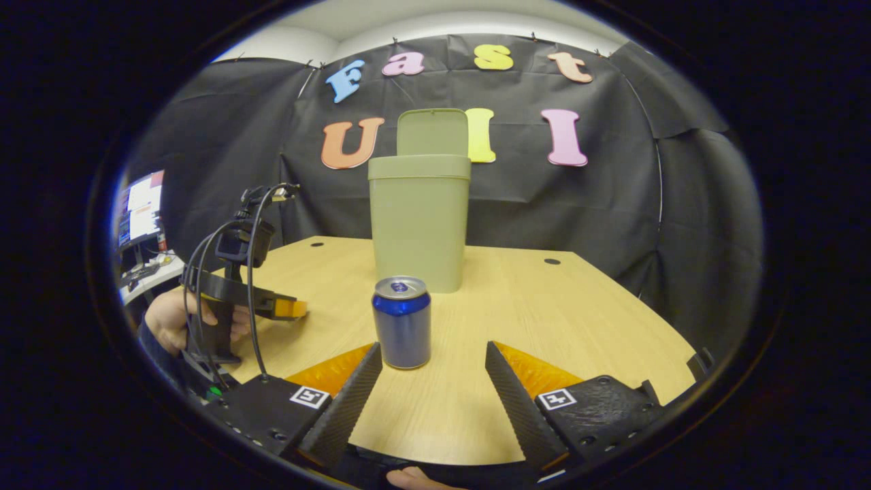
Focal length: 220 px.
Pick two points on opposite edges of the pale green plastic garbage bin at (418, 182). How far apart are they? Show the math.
Real span ≈ 18.5 cm
Edge pixels: (370, 200), (467, 200)
Span in pixels = 467 − 370 = 97 px
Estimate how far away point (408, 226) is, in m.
0.402
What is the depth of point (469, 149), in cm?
77.3
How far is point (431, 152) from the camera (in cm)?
51.4
